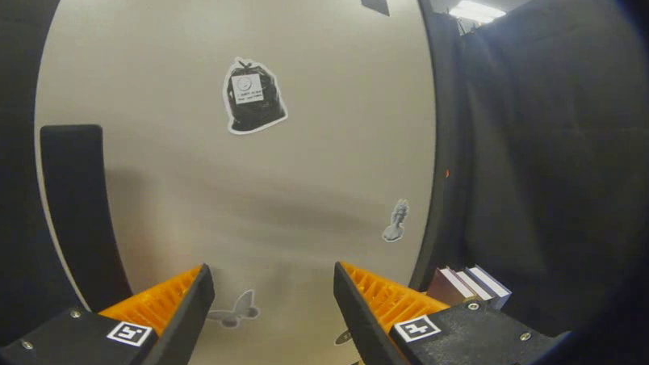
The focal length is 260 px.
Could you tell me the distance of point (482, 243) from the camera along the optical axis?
35.63 inches

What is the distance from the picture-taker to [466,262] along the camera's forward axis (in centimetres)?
94.3

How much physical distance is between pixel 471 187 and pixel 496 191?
4.80 inches

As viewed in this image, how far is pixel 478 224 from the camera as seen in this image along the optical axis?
36.93 inches

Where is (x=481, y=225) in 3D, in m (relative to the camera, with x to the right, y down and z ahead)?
(0.643, 0.213, 0.925)

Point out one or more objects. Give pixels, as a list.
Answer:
- lone sticker-covered cabinet door [237, 194]

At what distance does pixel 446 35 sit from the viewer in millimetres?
1007

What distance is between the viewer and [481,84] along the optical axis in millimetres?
942

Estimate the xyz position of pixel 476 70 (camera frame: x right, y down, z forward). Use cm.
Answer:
(72.5, -54.0, 95.7)

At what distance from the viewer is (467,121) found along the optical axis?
101.7 centimetres

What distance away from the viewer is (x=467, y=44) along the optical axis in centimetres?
98.4

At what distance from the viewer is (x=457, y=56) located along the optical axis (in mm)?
1023

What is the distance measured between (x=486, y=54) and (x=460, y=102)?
30.4 cm
